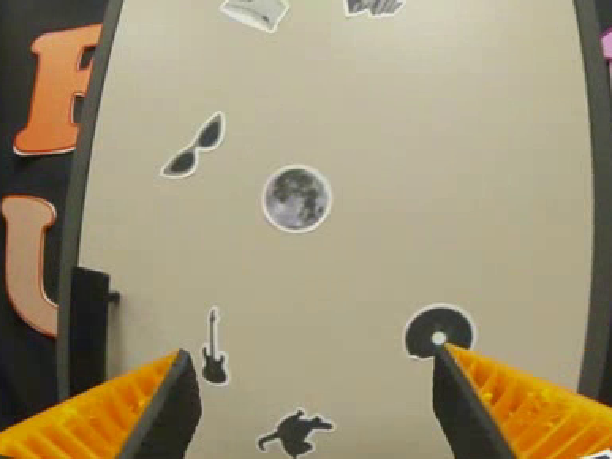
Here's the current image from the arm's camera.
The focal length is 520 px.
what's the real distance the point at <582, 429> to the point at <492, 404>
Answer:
~2.9 centimeters
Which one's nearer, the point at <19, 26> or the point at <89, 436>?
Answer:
Closer: the point at <89, 436>
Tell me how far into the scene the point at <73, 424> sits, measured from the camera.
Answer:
Depth: 10.6 centimeters.
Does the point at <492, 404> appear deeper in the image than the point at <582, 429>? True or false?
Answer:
True
